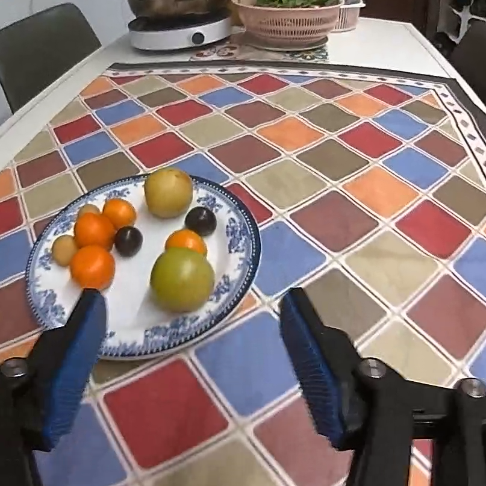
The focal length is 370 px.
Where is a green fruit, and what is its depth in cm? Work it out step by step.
Position in the image: (182, 276)
Edge pixels: (150, 280), (214, 280)
Apparent size = 214 - 150 = 64 px
Physical size ~ 4.8 cm
Distance = focal length * physical size / apparent size = 370 * 4.8 / 64 = 27.8 cm
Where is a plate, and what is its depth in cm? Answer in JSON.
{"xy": [142, 331], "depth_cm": 26.9}
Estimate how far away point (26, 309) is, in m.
0.304
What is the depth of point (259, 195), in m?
0.389
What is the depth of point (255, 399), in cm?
22.5
